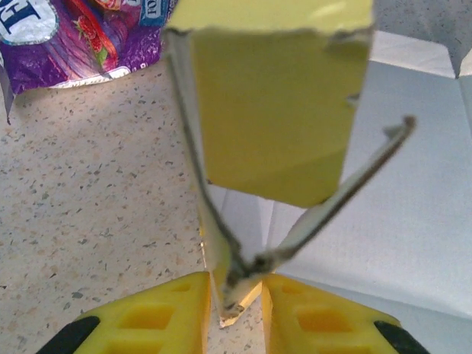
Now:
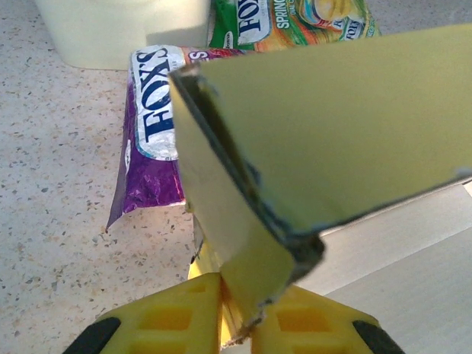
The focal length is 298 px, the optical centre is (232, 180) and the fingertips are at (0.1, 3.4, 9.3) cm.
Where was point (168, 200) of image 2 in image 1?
[53, 80]
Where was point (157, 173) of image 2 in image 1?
[32, 56]
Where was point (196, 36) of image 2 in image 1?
out of view
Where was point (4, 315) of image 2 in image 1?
out of view
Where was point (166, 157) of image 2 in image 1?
[33, 41]
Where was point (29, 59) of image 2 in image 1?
out of view
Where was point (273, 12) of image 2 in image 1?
out of view
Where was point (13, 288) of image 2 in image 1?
out of view
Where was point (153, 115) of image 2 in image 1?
[5, 10]
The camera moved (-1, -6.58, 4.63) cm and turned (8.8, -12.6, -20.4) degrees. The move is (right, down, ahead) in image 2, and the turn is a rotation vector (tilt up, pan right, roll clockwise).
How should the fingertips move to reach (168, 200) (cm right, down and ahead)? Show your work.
Match in image 1: (53, 80)
Lens distortion: small
Without the rotation = (53, 80) rotated by (-8.8, 12.6, 20.4) degrees = (169, 97)
Disparity in y = 97 - 200 = -103 px
Pixels from centre = 97 - 180 = -83 px
Depth = (focal length * move down - pixels from centre * move ahead) / disparity = (298 * (-6.58) - (-83) * 4.63) / (-103) = (-1960.84 - (-384.29)) / (-103) = -1576.55 / (-103) = 15.3 cm
Right of the camera = (x - centre x) * depth / focal length = (168 - 232) * 15.3 / 298 = -3.3 cm
Down from the camera = (y - centre y) * depth / focal length = (200 - 180) * 15.3 / 298 = 1.0 cm
Offset = (right, down, depth) - fingertips = (-3.3, 1.0, 15.3) - (0.1, 3.4, 9.3) = (-3.4, -2.4, 6.0) cm
Between the fingers? no
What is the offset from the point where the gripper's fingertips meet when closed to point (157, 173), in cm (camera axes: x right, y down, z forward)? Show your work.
Match in image 1: (32, 56)
Lens distortion: small
Without the rotation = (32, 56) rotated by (-8.8, 12.6, 20.4) degrees = (161, 74)
Disparity in y = 74 - 173 = -99 px
Pixels from centre = 74 - 180 = -106 px
Depth = (focal length * move down - pixels from centre * move ahead) / disparity = (298 * (-6.58) - (-106) * 4.63) / (-99) = (-1960.84 - (-490.78)) / (-99) = -1470.06 / (-99) = 14.8 cm
Right of the camera = (x - centre x) * depth / focal length = (157 - 232) * 14.8 / 298 = -3.7 cm
Down from the camera = (y - centre y) * depth / focal length = (173 - 180) * 14.8 / 298 = -0.3 cm
Offset = (right, down, depth) - fingertips = (-3.7, -0.3, 14.8) - (0.1, 3.4, 9.3) = (-3.8, -3.7, 5.5) cm
Between the fingers? no
